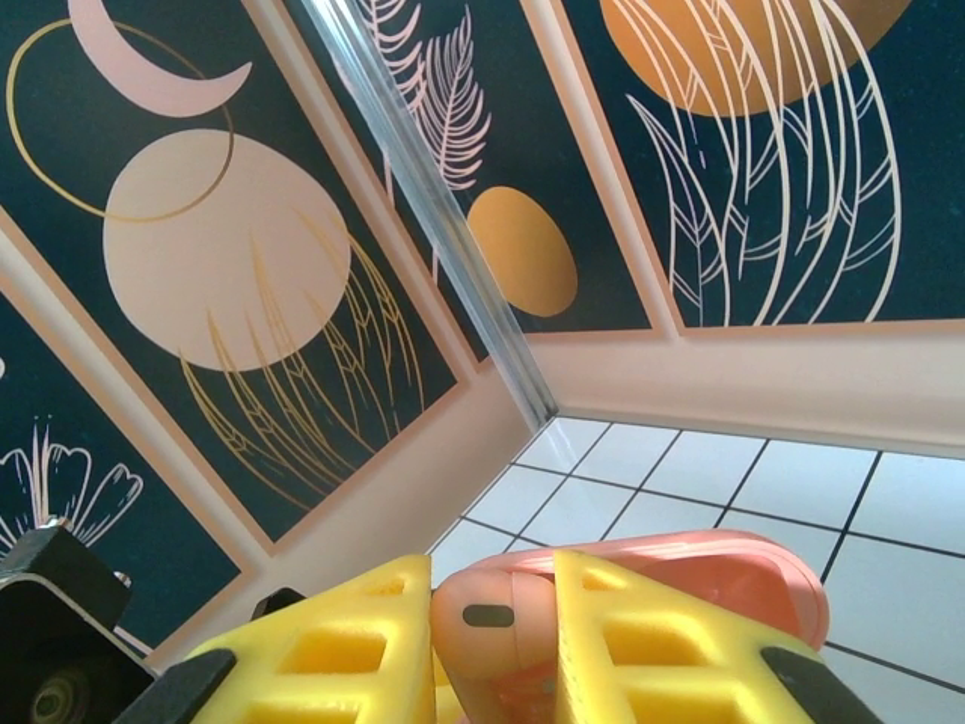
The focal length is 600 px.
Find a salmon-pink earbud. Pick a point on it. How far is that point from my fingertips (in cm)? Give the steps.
Where the fingertips would meet: at (495, 588), depth ≈ 9.3 cm
Salmon-pink earbud: at (493, 617), depth ≈ 8.2 cm
Ahead = object depth − fingertip depth = 8.2 − 9.3 = -1.1 cm
Right of the fingertips ≈ 0.0 cm
Down from the fingertips ≈ 0.0 cm
Distance = √(ahead² + right² + down²) = √((-1.1)² + 0.0² + 0.0²) = 1.1 cm
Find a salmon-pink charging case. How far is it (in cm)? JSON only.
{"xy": [735, 569], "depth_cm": 10.1}
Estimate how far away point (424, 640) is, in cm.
6.6
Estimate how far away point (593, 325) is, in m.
0.734
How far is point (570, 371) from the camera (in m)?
0.821
